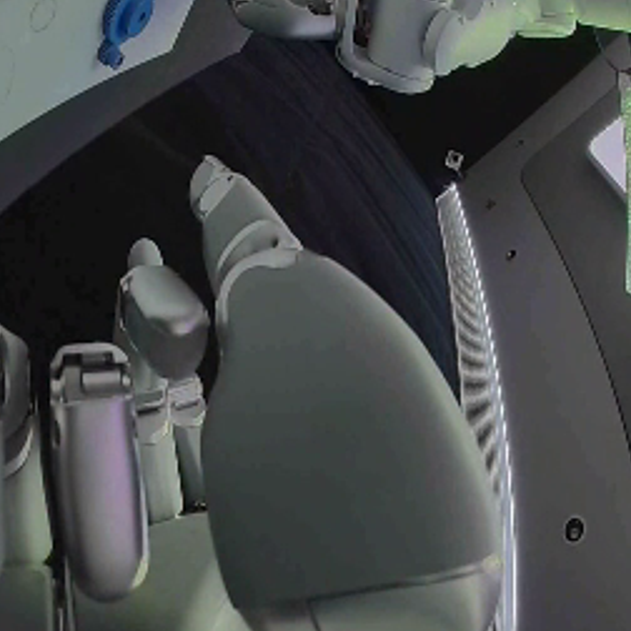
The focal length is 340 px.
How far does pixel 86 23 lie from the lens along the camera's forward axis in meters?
0.185

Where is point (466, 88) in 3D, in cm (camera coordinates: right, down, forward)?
(141.1, -156.1, 265.0)

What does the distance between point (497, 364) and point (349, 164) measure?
1175 mm

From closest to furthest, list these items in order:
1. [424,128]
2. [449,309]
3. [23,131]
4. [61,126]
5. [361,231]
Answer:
[23,131] → [61,126] → [361,231] → [449,309] → [424,128]

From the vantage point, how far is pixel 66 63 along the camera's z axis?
194mm

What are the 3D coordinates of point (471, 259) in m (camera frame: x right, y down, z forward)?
(1.122, -0.310, 2.307)

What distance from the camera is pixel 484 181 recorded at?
2.717 m

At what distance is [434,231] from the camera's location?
2636 mm

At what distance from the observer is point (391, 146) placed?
8.892ft

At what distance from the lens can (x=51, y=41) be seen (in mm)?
160

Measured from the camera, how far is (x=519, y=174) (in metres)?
2.370

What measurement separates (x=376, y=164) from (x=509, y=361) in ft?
4.230

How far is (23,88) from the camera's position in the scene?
0.532 ft

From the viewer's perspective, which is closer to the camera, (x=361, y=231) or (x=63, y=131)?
(x=63, y=131)

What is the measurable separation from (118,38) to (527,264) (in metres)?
2.206

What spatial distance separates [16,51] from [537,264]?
7.445ft

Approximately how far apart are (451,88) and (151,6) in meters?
3.118

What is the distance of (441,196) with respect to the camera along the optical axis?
315.9cm

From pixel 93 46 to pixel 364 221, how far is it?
5.137 feet

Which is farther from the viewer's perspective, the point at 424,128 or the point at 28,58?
the point at 424,128

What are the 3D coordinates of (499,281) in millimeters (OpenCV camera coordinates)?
(1156, -161, 1986)

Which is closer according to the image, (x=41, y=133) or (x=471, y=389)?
(x=41, y=133)

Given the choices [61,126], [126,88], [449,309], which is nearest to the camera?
[61,126]
